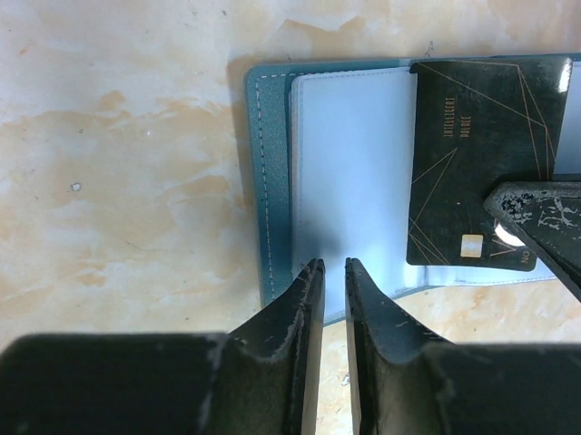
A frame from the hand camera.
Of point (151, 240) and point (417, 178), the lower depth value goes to point (151, 240).
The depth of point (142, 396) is 3.1 centimeters.
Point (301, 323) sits 8.5 centimeters from the camera.
